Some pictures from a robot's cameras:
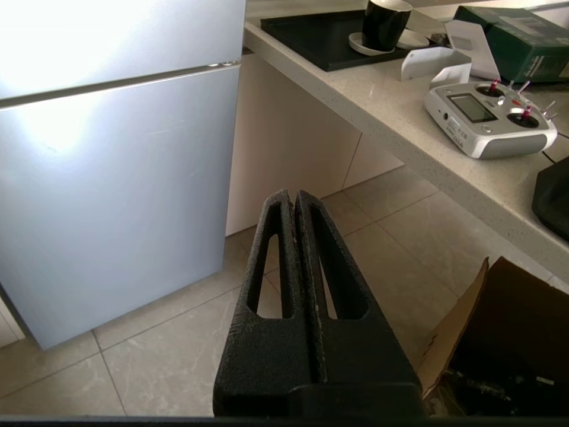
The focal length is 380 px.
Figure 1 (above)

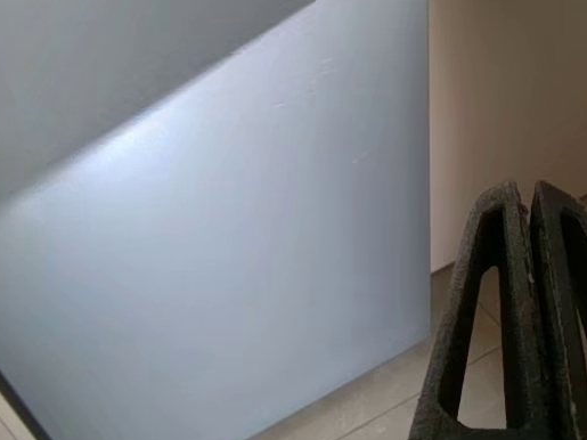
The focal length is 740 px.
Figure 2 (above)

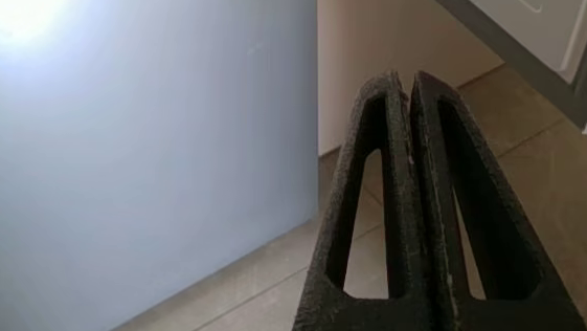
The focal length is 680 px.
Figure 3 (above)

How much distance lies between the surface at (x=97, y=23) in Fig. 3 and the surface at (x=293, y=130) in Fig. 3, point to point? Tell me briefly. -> About 16.5 inches apart.
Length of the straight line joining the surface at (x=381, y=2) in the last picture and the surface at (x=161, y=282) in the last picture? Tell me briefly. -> Estimated: 24.7 inches.
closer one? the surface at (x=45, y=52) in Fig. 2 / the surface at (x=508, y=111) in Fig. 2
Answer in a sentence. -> It looks like the surface at (x=45, y=52) in Fig. 2 is nearer.
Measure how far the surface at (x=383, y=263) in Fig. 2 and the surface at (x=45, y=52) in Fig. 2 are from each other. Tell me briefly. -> 23.1 inches
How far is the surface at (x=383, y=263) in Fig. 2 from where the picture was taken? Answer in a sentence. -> The depth is 45.7 inches.
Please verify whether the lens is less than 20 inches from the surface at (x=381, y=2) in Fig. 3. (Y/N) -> N.
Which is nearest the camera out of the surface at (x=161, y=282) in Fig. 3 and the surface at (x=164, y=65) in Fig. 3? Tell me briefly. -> the surface at (x=164, y=65) in Fig. 3
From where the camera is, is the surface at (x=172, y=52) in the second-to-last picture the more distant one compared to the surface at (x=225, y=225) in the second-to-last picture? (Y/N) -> N.
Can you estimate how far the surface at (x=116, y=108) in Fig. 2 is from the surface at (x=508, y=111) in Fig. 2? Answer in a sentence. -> It's about 26.6 inches.
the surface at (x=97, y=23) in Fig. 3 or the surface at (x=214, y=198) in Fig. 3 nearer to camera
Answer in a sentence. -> That's the surface at (x=97, y=23) in Fig. 3.
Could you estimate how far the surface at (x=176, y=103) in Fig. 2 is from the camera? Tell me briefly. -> About 33.0 inches.
